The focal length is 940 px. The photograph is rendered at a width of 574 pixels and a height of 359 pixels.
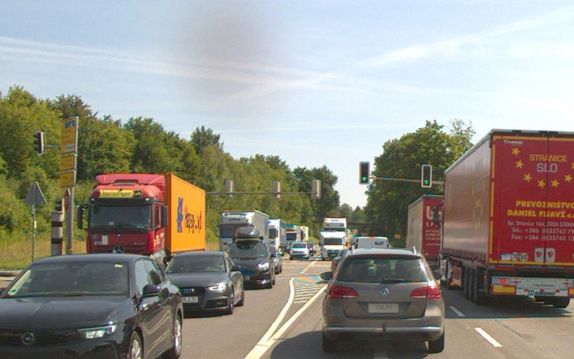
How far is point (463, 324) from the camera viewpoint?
17.7m

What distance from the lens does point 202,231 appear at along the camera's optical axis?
150 ft

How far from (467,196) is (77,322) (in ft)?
55.9

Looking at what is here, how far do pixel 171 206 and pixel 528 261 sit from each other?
59.0ft

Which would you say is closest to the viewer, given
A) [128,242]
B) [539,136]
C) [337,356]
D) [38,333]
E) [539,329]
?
[38,333]

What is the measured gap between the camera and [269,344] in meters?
14.6

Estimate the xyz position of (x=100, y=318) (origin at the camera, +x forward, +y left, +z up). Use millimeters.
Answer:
(10424, 2015, -1441)

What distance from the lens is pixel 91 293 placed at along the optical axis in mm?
11180

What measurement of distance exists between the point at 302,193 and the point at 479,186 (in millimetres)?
46214

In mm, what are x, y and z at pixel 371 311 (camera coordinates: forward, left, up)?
(12284, -1103, -1659)

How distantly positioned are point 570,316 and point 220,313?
26.4 feet

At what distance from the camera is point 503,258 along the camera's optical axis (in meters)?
20.5

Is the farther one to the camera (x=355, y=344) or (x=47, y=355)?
(x=355, y=344)

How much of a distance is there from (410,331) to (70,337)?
4336 mm

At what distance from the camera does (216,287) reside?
21.5 m

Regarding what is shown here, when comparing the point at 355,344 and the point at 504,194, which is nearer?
the point at 355,344

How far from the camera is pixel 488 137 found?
70.2 ft

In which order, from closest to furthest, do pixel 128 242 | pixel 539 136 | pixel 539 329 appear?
1. pixel 539 329
2. pixel 539 136
3. pixel 128 242

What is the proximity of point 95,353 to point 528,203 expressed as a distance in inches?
501

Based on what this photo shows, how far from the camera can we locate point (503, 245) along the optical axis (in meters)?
20.5

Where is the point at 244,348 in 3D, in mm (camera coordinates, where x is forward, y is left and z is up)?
(14255, 645, -2430)

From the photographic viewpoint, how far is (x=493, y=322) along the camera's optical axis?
718 inches

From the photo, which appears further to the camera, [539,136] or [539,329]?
[539,136]
